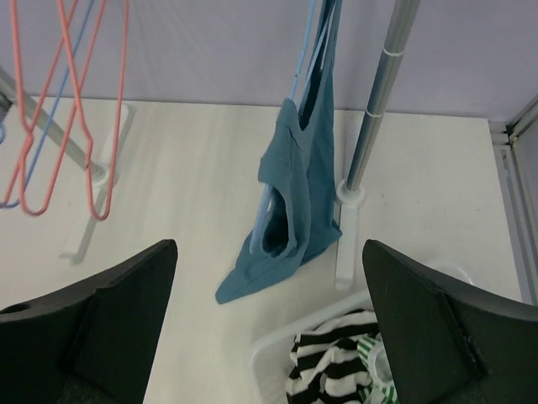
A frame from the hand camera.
(1) Robot, how far are your fingertips from the white basket located at 270,365? Reply in plain English.
Solution: The distance from the fingertips to the white basket located at 270,365 is 38.5 cm.
(2) Is the black-and-white striped cloth located at 329,374 left or right of the robot hand? Reply in plain English.
Solution: To reach the black-and-white striped cloth located at 329,374, the hand has to go right.
(3) How far does the hand need to go straight ahead to be even with the black-and-white striped cloth located at 329,374? Reply in plain English.
Solution: Along the gripper's pointing direction, the black-and-white striped cloth located at 329,374 lies ahead of the fingertips by 2.2 cm.
